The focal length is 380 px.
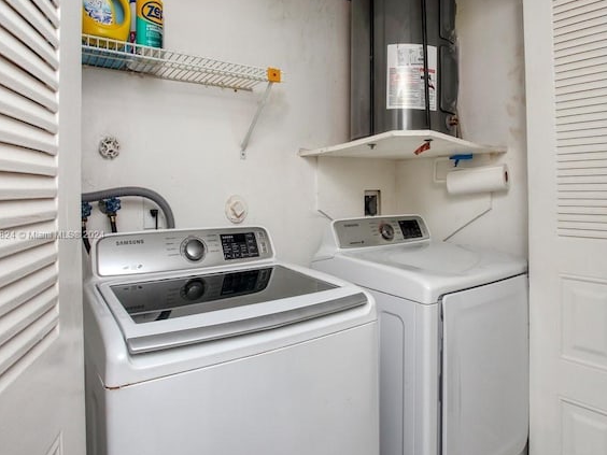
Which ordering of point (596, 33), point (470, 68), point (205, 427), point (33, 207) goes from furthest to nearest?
1. point (470, 68)
2. point (596, 33)
3. point (205, 427)
4. point (33, 207)

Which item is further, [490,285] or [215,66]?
[215,66]

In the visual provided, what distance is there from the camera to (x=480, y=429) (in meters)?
1.38

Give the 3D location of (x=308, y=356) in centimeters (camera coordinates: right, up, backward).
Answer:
(1, -34, -98)

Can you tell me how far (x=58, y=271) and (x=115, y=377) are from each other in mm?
264

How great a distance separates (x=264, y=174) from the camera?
192 cm

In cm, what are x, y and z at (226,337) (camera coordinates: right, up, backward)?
(-18, -26, -89)

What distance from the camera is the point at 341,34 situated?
2170 millimetres

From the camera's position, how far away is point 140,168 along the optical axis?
5.31 feet

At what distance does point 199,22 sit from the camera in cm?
173

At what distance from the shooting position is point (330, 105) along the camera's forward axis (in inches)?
84.3

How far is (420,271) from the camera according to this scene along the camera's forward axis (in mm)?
1364

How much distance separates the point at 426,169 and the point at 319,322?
1.52m

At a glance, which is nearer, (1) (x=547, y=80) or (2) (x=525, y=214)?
(1) (x=547, y=80)

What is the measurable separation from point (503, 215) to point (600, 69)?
76cm

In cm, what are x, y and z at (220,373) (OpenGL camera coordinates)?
(-19, -33, -86)

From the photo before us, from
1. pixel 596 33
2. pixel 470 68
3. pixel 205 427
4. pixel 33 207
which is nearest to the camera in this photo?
pixel 33 207

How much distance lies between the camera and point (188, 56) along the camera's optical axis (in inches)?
57.8

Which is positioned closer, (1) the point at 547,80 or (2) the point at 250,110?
(1) the point at 547,80

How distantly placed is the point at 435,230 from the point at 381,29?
3.64ft

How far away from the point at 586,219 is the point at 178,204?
5.28 feet

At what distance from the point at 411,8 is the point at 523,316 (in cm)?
141

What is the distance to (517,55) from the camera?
1.83 m
